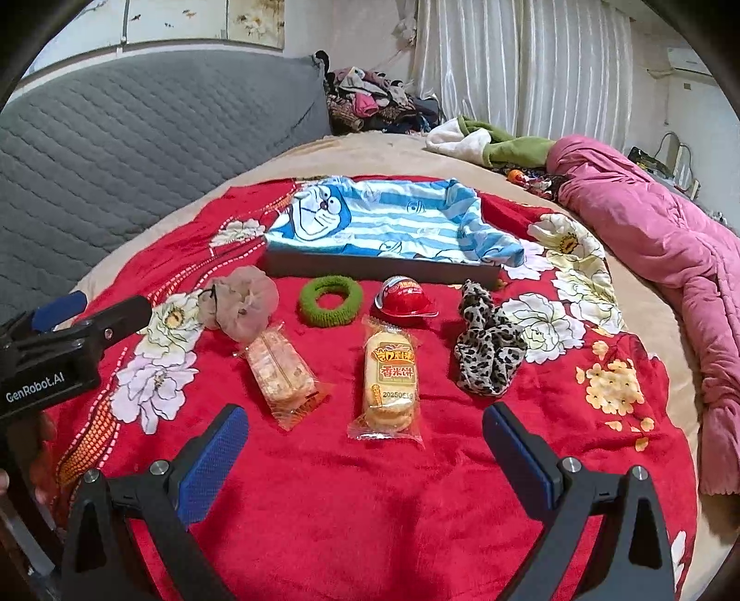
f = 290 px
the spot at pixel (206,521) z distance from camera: 5.3 inches
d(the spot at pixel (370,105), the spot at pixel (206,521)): 77.5 inches
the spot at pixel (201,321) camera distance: 10.8 inches
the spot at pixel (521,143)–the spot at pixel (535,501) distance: 42.0 inches
